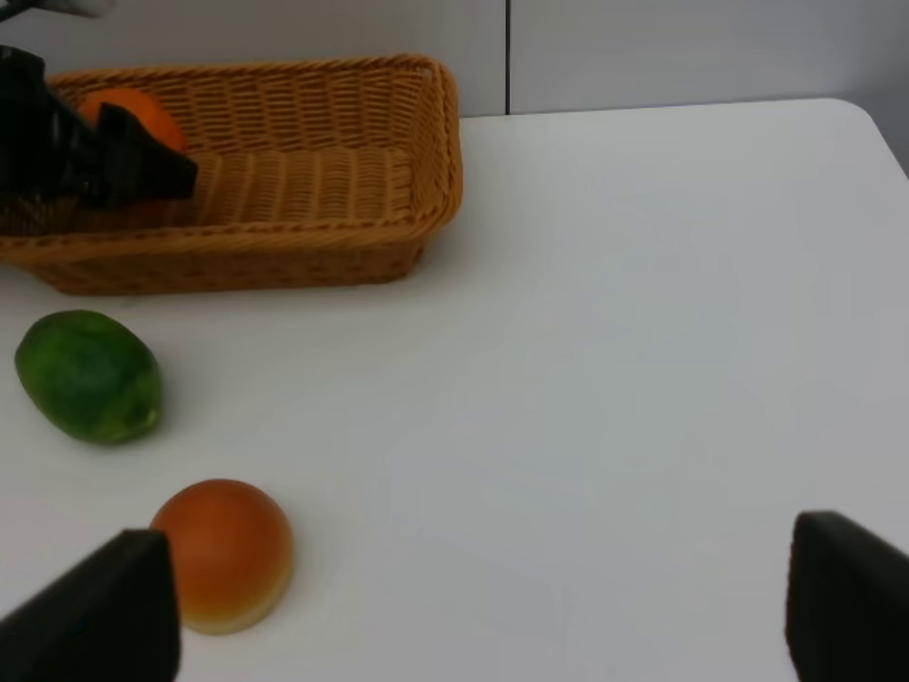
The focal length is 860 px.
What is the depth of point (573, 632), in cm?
39.7
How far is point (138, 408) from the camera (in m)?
0.453
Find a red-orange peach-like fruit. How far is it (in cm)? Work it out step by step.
Location: (223, 553)
Opposite edges: (206, 480), (253, 625)
Size in pixels = √((253 - 206)² + (625 - 480)²) = 152 px
Actual size ≈ 6.9 cm
Distance from the camera = focal length × actual size / size in pixels = 860 × 6.9 / 152 = 39.0 cm
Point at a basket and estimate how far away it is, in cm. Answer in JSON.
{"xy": [328, 171], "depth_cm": 64.0}
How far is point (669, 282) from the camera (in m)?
0.551
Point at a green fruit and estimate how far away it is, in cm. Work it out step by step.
Location: (87, 377)
Opposite edges: (37, 322), (147, 433)
Size in pixels = √((147 - 37)² + (433 - 322)²) = 156 px
Actual size ≈ 8.2 cm
Distance from the camera = focal length × actual size / size in pixels = 860 × 8.2 / 156 = 45.2 cm
